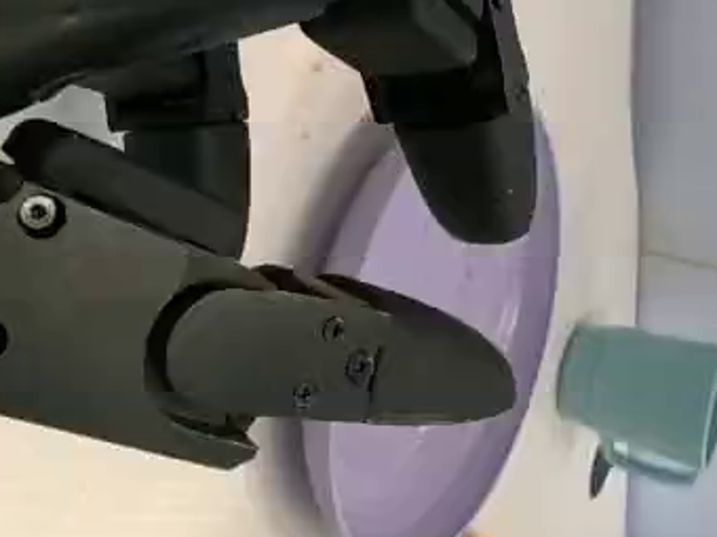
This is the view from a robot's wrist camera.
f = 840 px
Question: Camera-to-surface at (650,455) range? (Unit: centimeters) Number only.
Answer: 55.1

Question: how far is it the surface at (532,476) to the surface at (650,455)
(Unit: centimeters) Number only.
Answer: 8.1

Question: What's the 3D distance the surface at (610,68) to the surface at (490,274)? (Unit: centimeters) Number only.
Answer: 21.2

Question: Need depth of the surface at (260,533) from the camera. (Unit: centimeters) Number only.
Answer: 29.0

